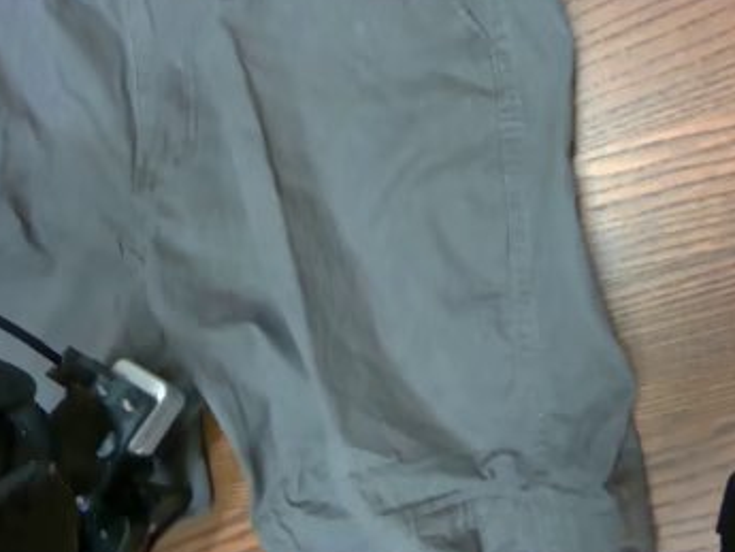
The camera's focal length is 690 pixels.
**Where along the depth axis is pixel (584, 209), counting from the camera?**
Pixel (584, 209) sits about 39.8 cm away.

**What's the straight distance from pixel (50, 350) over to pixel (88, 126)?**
About 16.4 cm, straight-line.

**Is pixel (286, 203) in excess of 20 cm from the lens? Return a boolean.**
true

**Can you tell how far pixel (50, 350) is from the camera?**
50.2 cm from the camera.

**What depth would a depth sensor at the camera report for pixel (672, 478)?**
Its depth is about 38.7 cm.

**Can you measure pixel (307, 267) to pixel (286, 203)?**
Just about 4.5 cm.

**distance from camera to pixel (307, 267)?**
It's about 44.9 cm away.

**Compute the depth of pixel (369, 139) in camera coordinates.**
The depth is 43.9 cm.

